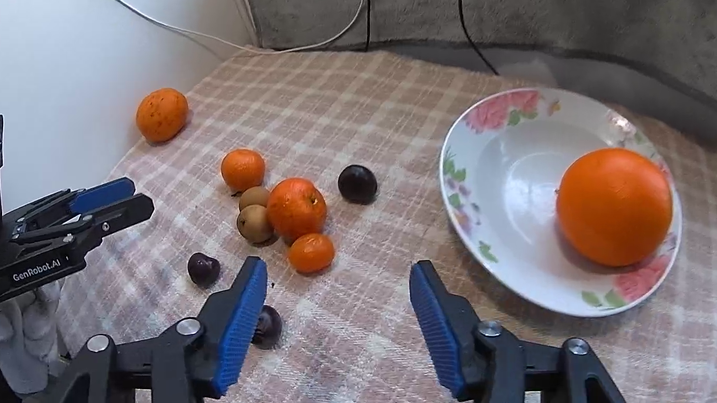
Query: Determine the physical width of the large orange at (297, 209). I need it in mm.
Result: 38 mm
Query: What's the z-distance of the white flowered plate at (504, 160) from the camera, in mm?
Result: 205 mm
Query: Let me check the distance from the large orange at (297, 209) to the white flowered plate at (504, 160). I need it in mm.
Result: 148 mm
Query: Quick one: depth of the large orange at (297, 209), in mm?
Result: 195 mm
